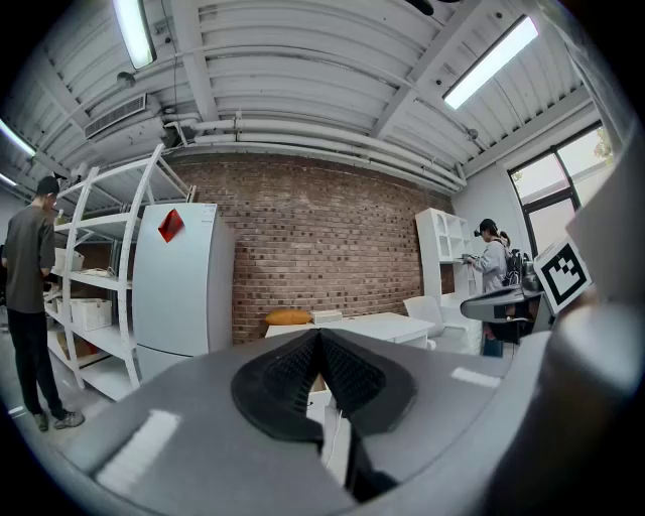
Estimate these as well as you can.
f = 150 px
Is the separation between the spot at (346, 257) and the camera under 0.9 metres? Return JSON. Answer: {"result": false}
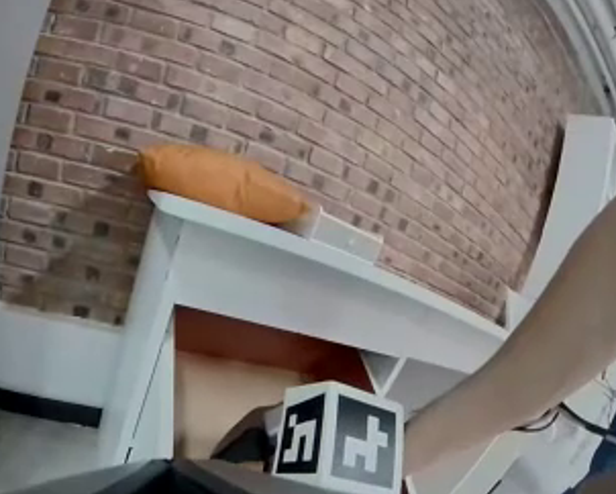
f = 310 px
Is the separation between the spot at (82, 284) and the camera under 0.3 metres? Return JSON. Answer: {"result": false}
